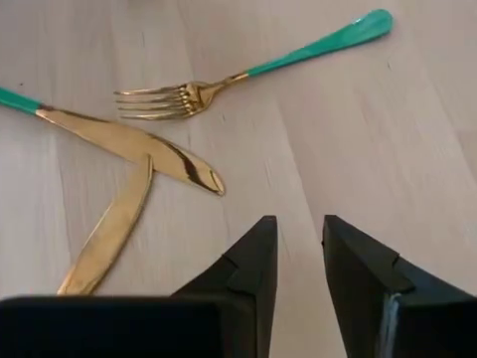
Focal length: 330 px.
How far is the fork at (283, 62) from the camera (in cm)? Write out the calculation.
Actual span ~ 18.0 cm
Edge pixels: (121, 114), (390, 29)
Span in the image = sqrt((390 - 121)**2 + (114 - 29)**2) = 282 px
Distance = focal length * actual span / span in the image = 330 * 18.0 / 282 = 21.1 cm
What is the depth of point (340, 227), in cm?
9.3
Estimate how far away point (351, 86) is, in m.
0.199
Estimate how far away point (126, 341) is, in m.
0.036
